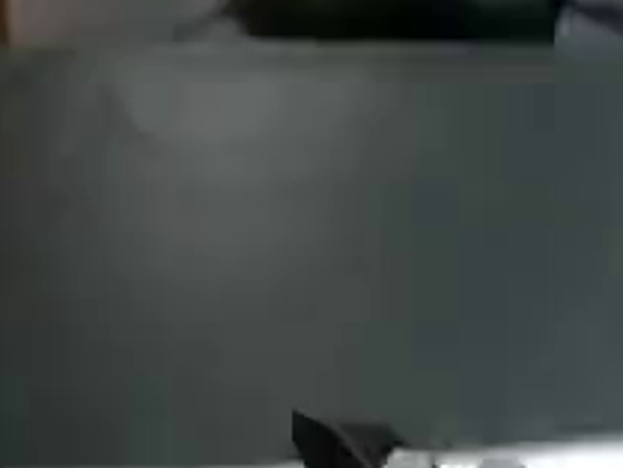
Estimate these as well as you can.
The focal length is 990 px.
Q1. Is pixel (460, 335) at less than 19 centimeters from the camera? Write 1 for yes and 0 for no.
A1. 0

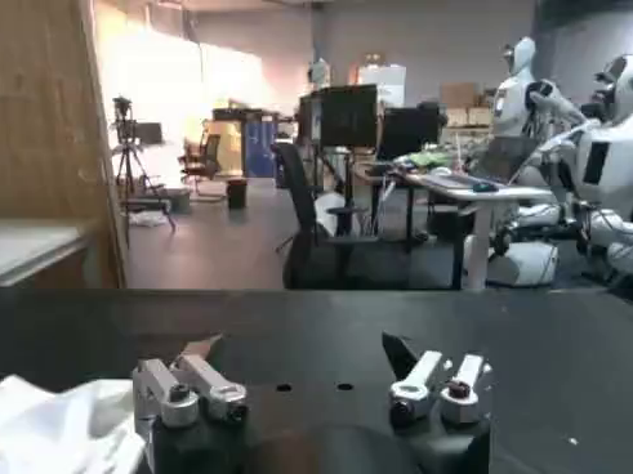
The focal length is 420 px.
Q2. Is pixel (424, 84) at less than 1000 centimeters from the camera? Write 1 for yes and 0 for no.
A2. 1

